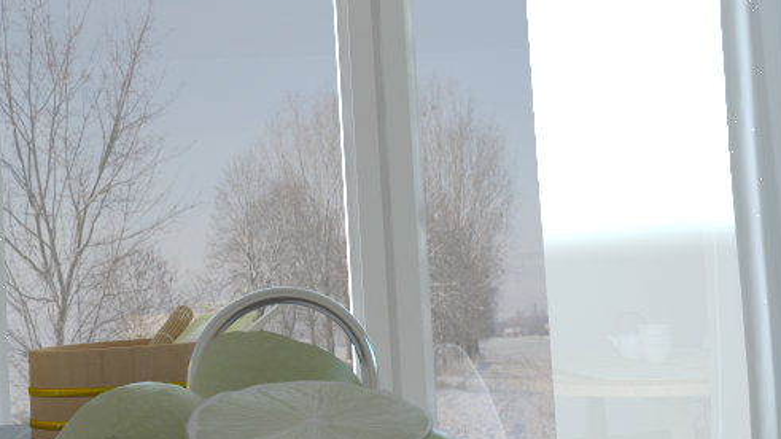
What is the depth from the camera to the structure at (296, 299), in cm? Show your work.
Opposite edges: (187, 371), (378, 371)
Real span across the line of sight ≈ 14.5 cm
Span in the image = 378 - 187 = 191 px
Focal length ≈ 1410 px
Depth = focal length × real span / span in the image = 1410 × 14.5 / 191 = 107.0 cm
